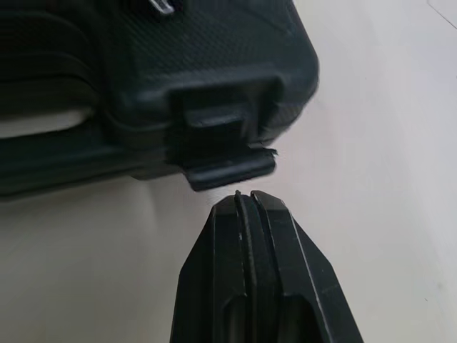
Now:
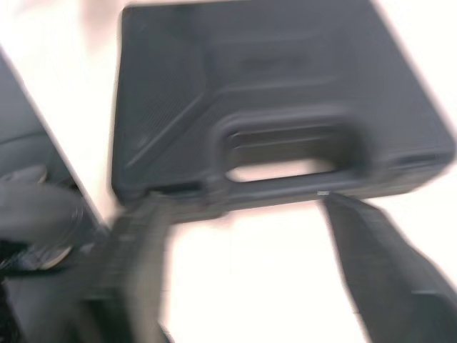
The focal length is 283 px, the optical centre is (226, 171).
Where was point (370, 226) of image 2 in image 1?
on the gripper
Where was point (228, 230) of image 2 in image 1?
out of view
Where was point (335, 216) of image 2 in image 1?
on the gripper
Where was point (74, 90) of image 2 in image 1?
out of view
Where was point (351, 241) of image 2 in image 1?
on the gripper
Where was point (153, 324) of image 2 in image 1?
out of view
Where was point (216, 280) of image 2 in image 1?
out of view
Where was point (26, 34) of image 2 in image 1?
out of view
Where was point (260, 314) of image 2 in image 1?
out of view
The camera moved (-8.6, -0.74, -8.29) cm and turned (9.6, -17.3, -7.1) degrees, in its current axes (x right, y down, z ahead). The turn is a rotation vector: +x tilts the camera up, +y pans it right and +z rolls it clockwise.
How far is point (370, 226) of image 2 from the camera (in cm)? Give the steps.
Match in image 1: it moves with the camera, so can't triangulate
Depth ≈ 7.3 cm
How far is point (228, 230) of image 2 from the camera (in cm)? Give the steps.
Match in image 1: out of view, so can't triangulate
Depth ≈ 21.5 cm
